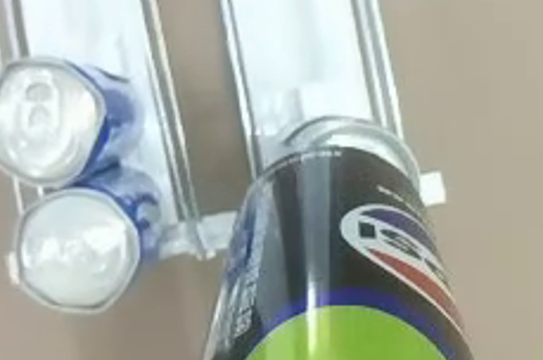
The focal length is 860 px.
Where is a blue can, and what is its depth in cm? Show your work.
Pixel: (84, 238)
Edge pixels: (50, 195), (132, 277)
Size in pixels = √((132 - 50)² + (277 - 195)²) = 116 px
Physical size ≈ 4.7 cm
Depth = focal length · physical size / size in pixels = 860 · 4.7 / 116 = 34.8 cm
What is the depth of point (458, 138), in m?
0.485
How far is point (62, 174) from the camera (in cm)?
33.0
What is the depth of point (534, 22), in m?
0.484
